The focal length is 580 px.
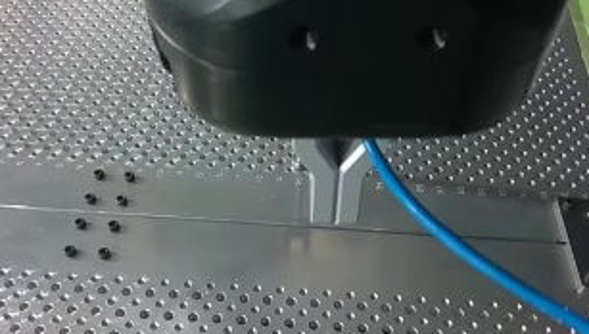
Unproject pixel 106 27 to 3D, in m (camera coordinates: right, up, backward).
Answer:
(-0.237, 0.175, -0.740)

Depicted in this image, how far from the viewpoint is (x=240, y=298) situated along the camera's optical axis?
492 mm

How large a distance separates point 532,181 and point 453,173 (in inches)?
3.04

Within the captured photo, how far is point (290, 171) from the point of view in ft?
1.922

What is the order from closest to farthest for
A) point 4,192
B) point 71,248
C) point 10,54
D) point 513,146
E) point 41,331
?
point 41,331 < point 71,248 < point 4,192 < point 513,146 < point 10,54

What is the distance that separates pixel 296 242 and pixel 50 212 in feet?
0.761

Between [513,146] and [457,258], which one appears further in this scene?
[513,146]

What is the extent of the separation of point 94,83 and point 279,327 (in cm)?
36.9

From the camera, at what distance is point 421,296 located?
0.495m

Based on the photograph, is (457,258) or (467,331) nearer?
(467,331)

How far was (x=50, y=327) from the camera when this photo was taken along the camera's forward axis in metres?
0.468

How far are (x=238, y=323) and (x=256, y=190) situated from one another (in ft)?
0.461

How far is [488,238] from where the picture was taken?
53.7 centimetres

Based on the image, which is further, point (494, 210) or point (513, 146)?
point (513, 146)

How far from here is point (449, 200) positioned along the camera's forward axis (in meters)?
0.566

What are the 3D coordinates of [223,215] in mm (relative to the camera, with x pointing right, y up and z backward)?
(-67, -46, -547)

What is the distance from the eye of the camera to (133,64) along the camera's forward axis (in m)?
0.693

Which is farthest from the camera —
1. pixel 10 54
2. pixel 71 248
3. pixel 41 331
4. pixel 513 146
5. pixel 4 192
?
pixel 10 54

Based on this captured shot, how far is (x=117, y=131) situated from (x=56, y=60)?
0.150 m

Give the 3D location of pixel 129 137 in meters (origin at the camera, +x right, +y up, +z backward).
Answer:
(-0.174, 0.031, -0.614)

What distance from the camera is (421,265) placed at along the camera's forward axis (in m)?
0.515

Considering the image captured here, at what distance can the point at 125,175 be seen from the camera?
57.6cm

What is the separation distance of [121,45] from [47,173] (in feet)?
0.696
